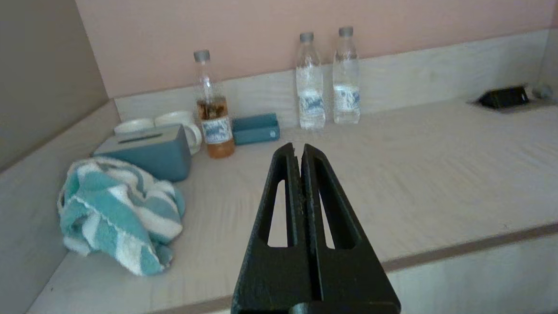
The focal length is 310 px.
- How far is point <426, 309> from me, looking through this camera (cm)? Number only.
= 38.2
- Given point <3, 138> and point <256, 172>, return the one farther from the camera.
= point <256, 172>
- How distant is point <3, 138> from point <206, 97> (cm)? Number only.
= 34.5
